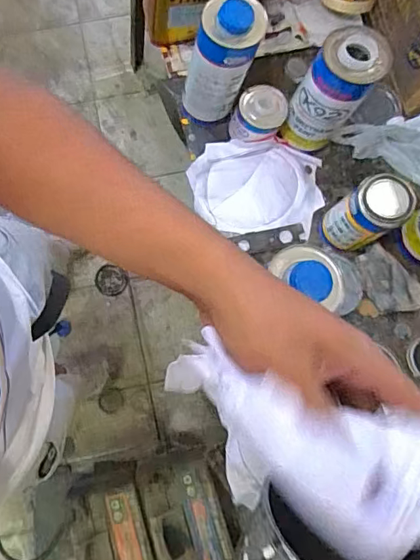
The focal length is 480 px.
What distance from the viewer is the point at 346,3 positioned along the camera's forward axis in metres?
0.85

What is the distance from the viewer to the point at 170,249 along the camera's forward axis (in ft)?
0.93

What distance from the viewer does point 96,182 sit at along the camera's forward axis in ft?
0.93

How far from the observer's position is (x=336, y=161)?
2.680ft

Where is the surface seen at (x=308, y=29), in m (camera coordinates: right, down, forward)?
(0.164, -0.449, 0.855)

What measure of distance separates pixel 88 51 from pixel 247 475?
5.358ft

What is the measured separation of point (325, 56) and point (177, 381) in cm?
49.1

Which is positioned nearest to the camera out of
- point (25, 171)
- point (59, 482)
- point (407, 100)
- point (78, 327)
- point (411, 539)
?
point (411, 539)

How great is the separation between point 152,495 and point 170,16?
0.99 m

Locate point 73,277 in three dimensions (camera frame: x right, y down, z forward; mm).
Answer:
(-425, -13, 1396)

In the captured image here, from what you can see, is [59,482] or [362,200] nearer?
[362,200]

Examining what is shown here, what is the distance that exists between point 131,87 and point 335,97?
110.7 cm

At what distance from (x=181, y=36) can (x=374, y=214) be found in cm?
43.3

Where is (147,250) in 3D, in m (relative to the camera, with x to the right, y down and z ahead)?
(-0.041, -0.019, 0.288)

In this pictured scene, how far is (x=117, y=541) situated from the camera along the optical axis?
1.10 meters

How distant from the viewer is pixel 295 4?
850mm

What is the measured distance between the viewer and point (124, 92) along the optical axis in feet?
5.15

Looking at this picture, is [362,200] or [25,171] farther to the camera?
[362,200]

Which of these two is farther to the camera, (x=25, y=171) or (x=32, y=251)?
(x=32, y=251)

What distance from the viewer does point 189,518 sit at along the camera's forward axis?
1.14 meters

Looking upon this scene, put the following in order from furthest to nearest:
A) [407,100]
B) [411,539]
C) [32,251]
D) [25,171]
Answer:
[407,100]
[32,251]
[25,171]
[411,539]

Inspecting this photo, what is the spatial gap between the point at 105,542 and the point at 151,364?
0.47 meters

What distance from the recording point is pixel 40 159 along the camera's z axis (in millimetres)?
284
